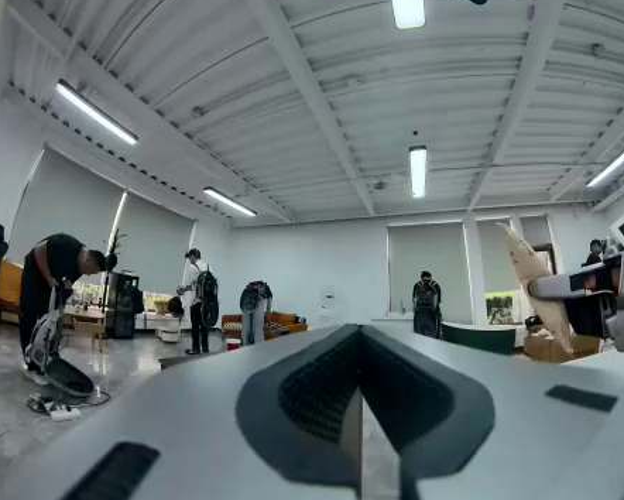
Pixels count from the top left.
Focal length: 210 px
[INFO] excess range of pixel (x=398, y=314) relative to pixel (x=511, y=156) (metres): 1.59
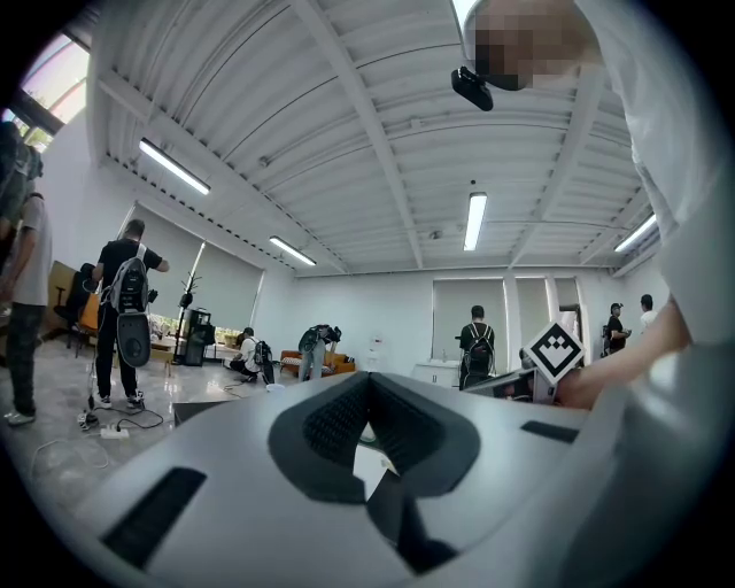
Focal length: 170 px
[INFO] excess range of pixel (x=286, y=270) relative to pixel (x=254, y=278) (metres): 0.81
